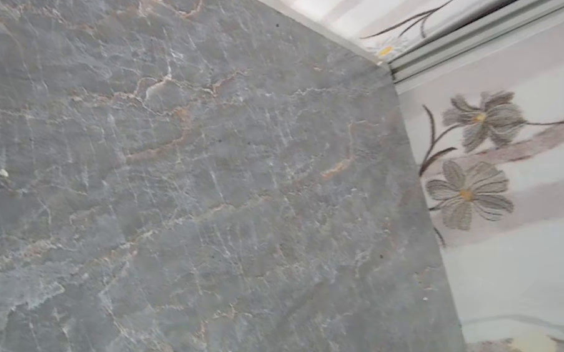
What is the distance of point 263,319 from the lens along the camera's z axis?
317 mm

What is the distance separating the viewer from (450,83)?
2.459 feet

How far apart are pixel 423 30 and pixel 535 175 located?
0.803ft

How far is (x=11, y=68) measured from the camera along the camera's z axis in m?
0.201

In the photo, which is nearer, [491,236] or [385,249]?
[385,249]

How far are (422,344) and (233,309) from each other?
0.301 metres

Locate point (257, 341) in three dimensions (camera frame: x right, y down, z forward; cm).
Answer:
(-2.0, 11.0, 30.6)

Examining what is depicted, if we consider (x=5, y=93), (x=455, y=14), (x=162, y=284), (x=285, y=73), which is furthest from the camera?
(x=455, y=14)

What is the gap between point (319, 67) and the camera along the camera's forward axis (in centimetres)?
51.0

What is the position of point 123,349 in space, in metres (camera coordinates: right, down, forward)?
(-0.086, 0.089, 0.217)

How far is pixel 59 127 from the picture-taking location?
21.6cm

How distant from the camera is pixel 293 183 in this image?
400mm

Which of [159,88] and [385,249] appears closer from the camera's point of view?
[159,88]

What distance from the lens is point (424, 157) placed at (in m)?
0.763

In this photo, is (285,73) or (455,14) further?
(455,14)

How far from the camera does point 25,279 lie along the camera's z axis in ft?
0.594

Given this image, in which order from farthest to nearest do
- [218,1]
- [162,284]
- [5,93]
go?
[218,1] > [162,284] > [5,93]

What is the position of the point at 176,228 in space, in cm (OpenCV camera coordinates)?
(-7.1, 3.2, 27.1)

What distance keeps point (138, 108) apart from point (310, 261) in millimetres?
200

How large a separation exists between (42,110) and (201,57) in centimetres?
15.6

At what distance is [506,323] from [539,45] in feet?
1.198

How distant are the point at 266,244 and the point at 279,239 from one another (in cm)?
1.9

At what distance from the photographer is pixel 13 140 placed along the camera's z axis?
0.192m
